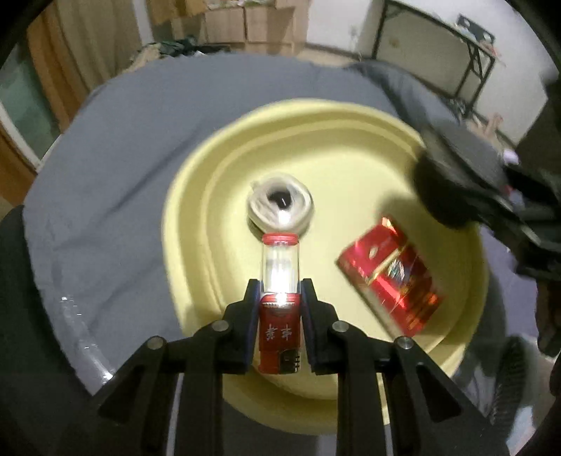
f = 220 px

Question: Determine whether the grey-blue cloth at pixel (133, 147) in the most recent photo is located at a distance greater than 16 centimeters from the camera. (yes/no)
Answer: yes

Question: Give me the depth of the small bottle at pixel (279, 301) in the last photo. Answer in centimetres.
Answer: 10.4

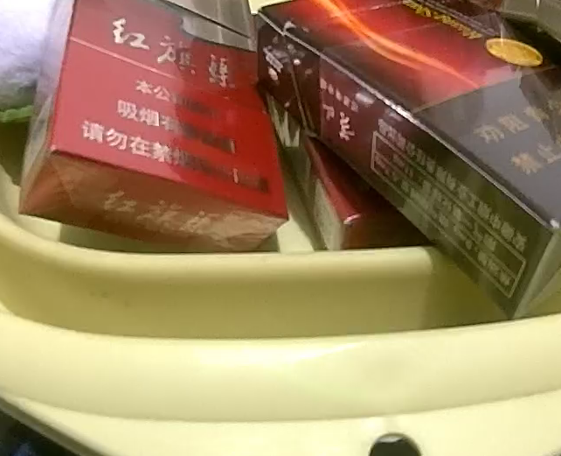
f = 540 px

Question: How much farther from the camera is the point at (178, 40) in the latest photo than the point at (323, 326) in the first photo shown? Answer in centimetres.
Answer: 4.9

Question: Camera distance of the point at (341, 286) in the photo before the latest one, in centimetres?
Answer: 14.7

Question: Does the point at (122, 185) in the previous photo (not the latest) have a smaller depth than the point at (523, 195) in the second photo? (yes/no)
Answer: no

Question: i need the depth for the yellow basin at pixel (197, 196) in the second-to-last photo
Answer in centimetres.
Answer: 14.9

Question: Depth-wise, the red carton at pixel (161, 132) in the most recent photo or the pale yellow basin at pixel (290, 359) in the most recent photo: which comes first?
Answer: pale yellow basin

